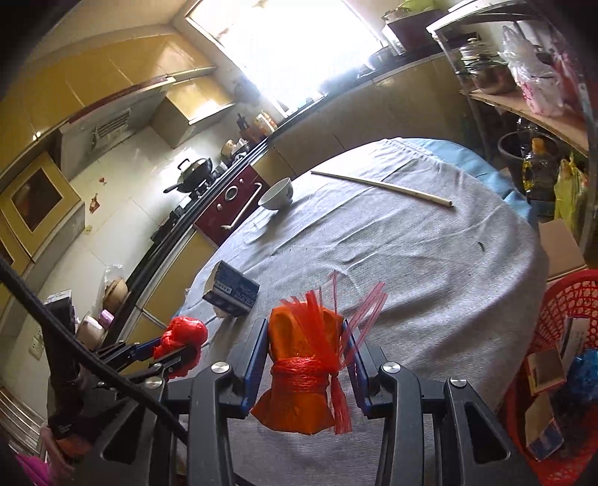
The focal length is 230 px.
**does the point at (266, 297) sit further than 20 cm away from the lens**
yes

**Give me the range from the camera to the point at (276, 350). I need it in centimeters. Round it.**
In this image, the depth of the point at (276, 350) is roughly 10 cm.

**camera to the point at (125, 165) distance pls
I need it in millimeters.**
Measured from the camera, the point at (125, 165) is 1104 mm away.

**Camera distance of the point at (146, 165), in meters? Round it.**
The estimated depth of the point at (146, 165) from the camera is 1.24 m.

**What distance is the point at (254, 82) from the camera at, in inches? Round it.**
Looking through the camera, the point at (254, 82) is about 62 in away.

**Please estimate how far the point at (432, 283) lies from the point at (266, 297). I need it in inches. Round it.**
The vector from the point at (432, 283) to the point at (266, 297) has a length of 11 in.

